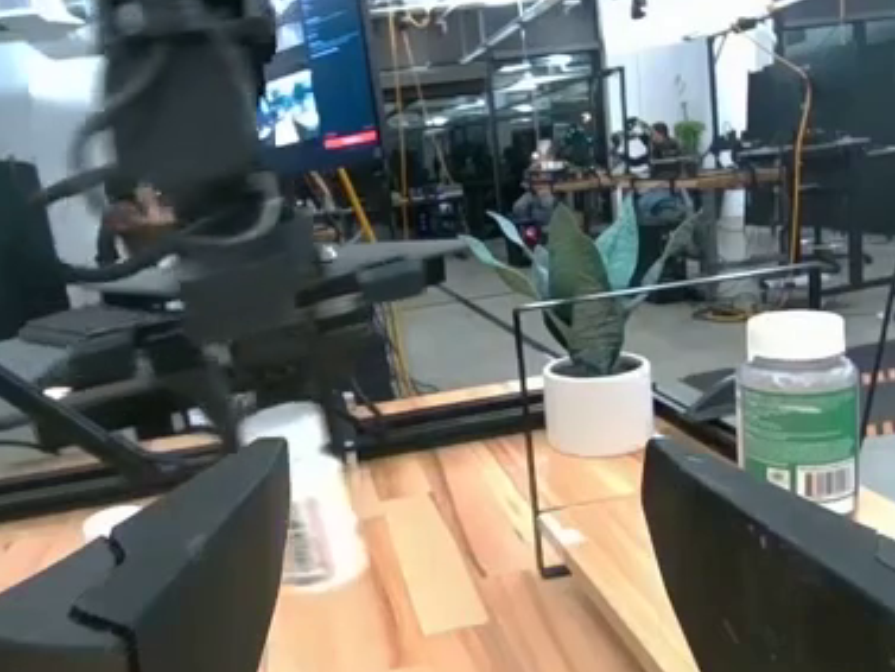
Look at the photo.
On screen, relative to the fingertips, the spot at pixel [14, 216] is higher.
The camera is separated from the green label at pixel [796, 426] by 41 centimeters.
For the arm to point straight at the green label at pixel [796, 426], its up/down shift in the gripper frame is 14 centimeters down.
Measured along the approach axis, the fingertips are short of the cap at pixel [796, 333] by 30 centimeters.
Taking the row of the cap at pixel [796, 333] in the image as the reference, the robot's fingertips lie below it.
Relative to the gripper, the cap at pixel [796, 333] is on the right.
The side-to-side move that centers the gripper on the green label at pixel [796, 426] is 20 centimeters right.
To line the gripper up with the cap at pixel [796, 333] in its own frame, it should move 20 centimeters right and 9 centimeters down.
